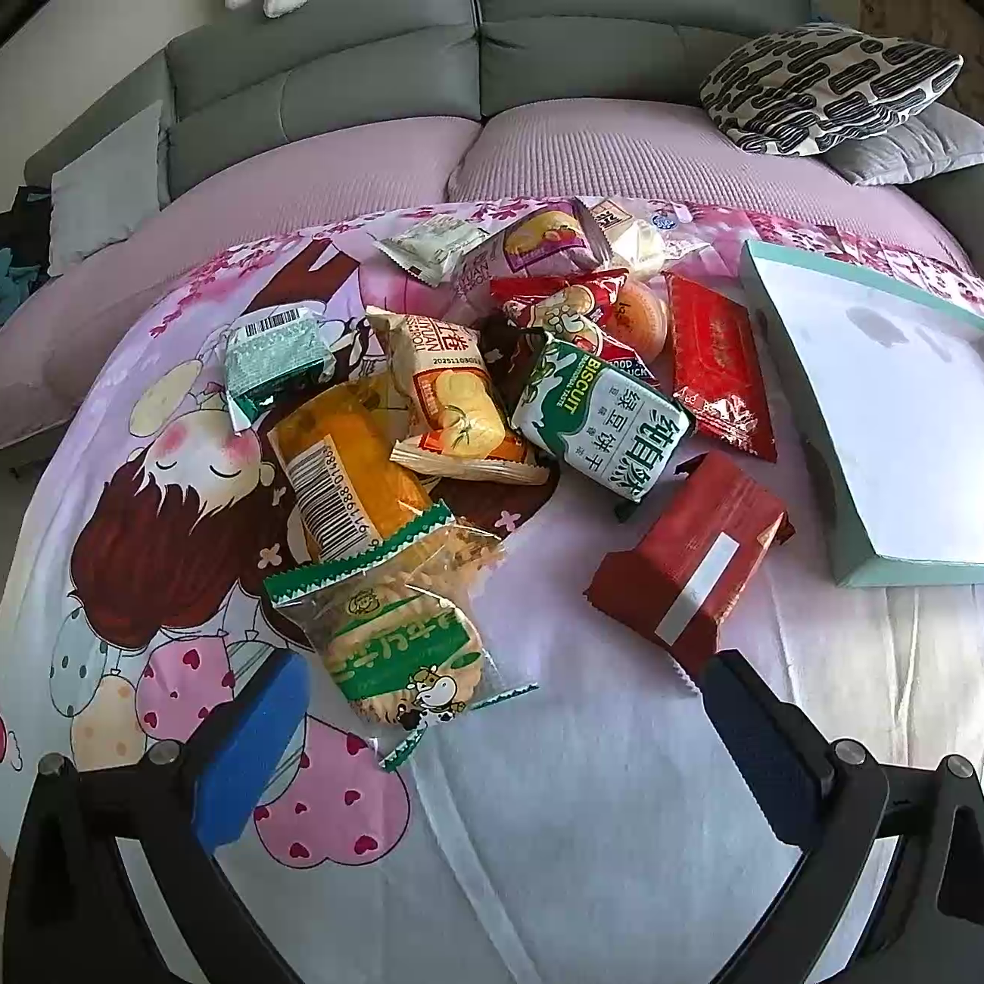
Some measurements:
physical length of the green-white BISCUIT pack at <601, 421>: 0.059 m
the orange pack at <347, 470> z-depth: 0.152 m
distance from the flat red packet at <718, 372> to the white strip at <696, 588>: 0.109 m
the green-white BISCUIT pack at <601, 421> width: 0.040 m
